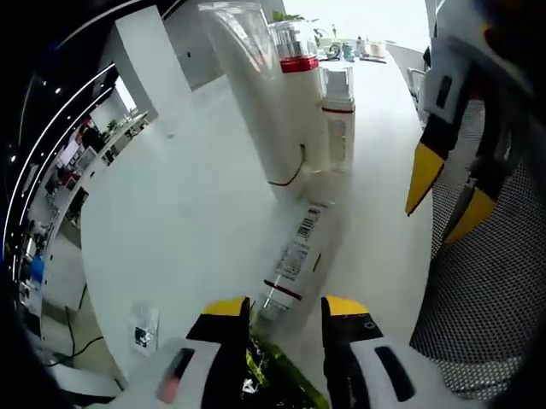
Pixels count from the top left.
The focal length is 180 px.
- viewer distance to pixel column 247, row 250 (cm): 16.7
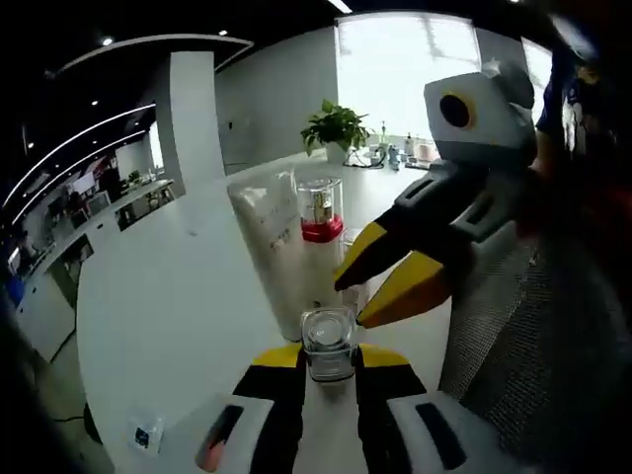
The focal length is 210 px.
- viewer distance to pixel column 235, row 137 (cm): 274.7
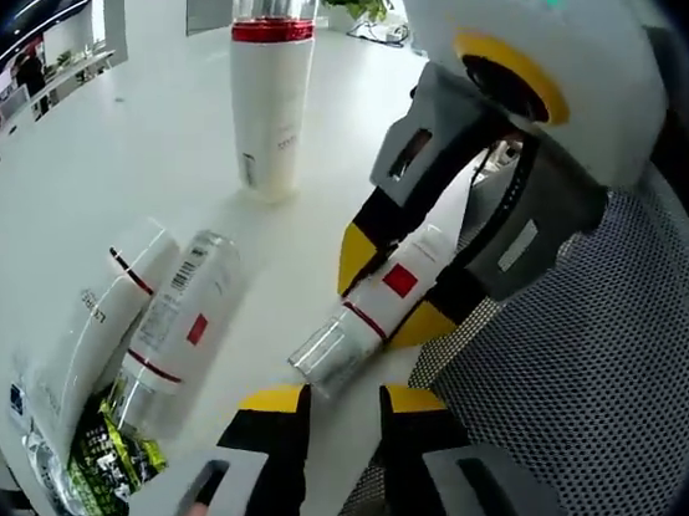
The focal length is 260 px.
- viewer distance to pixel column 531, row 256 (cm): 8.2
